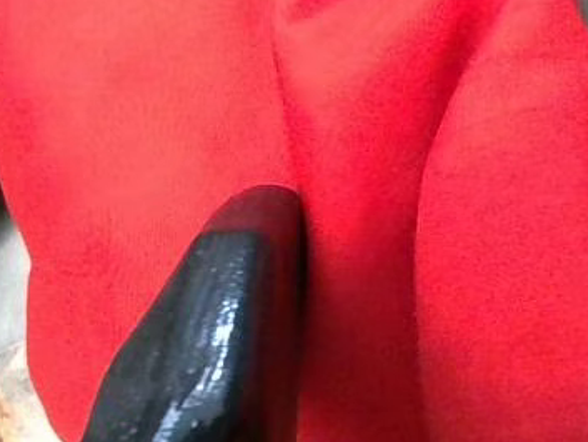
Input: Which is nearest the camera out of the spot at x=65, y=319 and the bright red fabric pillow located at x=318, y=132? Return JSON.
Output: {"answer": "bright red fabric pillow located at x=318, y=132"}
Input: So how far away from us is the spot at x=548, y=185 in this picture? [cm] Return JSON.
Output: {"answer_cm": 7}
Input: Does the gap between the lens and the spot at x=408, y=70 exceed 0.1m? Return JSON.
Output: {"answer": false}
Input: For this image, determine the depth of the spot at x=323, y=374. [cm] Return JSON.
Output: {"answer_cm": 9}
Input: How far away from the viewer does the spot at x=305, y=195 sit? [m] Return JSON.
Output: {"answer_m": 0.09}
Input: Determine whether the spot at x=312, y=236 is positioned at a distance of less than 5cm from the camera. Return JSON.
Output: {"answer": false}
